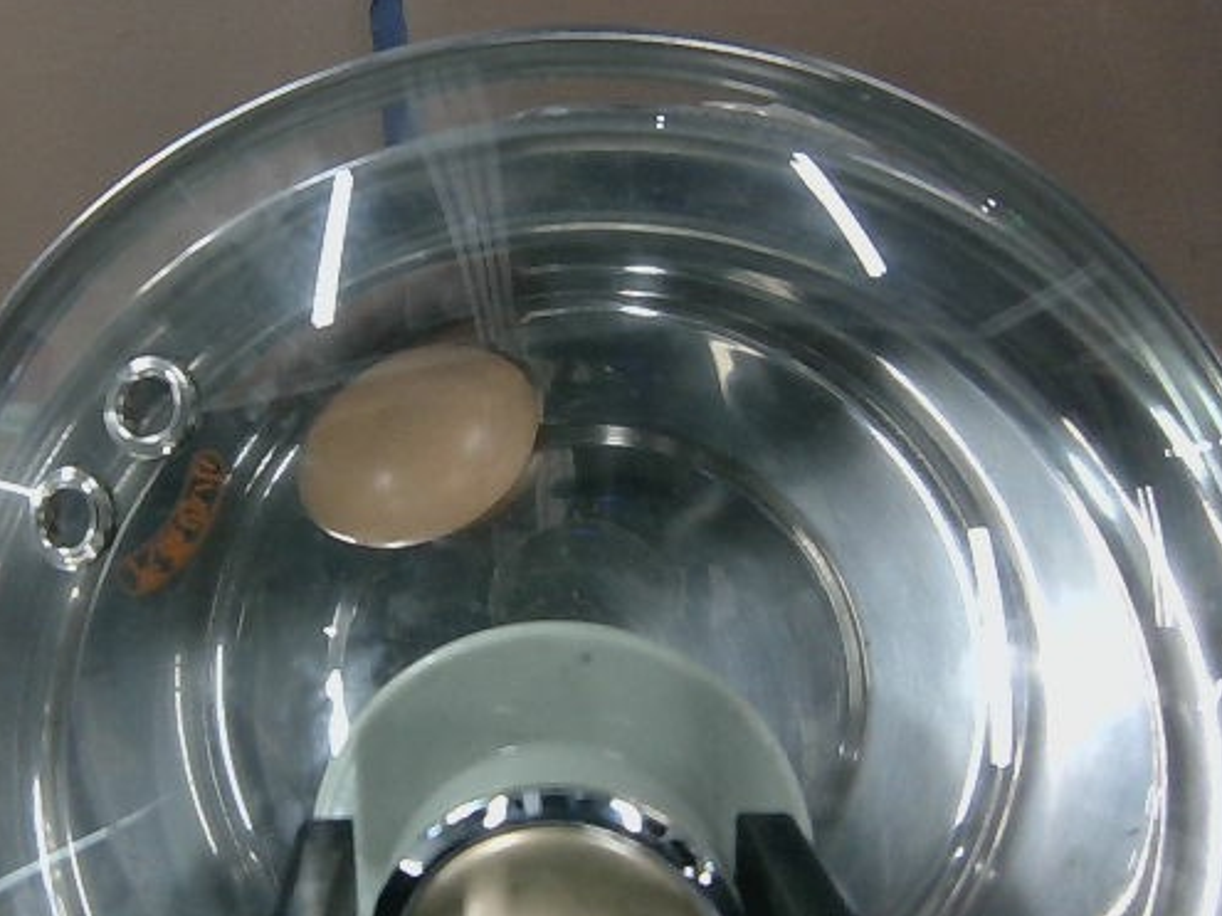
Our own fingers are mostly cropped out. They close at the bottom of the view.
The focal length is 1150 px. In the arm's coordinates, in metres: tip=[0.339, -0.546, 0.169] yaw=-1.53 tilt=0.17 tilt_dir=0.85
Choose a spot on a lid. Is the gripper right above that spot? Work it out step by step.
Lid: pixel (694, 346)
Going straight down, the gripper lands at: (541, 877)
Offset right in the image: about 0.028 m
Offset up in the image: about 0.081 m
Image right, in the arm's axes = (cos(yaw), sin(yaw)) = (cos(-1.53), sin(-1.53)) = (0.041, -0.999)
Image up, in the arm's axes = (-sin(yaw), cos(yaw)) = (0.999, 0.041)
Move = offset right * image right + offset up * image up = 0.028 * (0.041, -0.999) + 0.081 * (0.999, 0.041) = (0.082, -0.025) m
Target = tip + move = (0.339, -0.546) + (0.082, -0.025) = (0.421, -0.571) m
Distance to move = sqrt(0.082^2 + (-0.025)^2) = 0.086 m
Lined up (within 0.02 m)? 0.086 >= 0.02, so no
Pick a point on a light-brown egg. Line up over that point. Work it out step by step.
Light-brown egg: pixel (420, 445)
Going straight down, the gripper lands at: (541, 877)
Offset right in the image: about -0.027 m
Offset up in the image: about 0.063 m
Image right, in the arm's axes = (cos(yaw), sin(yaw)) = (cos(-1.53), sin(-1.53)) = (0.041, -0.999)
Image up, in the arm's axes = (-sin(yaw), cos(yaw)) = (0.999, 0.041)
Move = offset right * image right + offset up * image up = -0.027 * (0.041, -0.999) + 0.063 * (0.999, 0.041) = (0.062, 0.030) m
Target = tip + move = (0.339, -0.546) + (0.062, 0.030) = (0.401, -0.516) m
Distance to move = sqrt(0.062^2 + 0.030^2) = 0.069 m
Lined up already (within 0.02 m)? 0.069 >= 0.02, so no
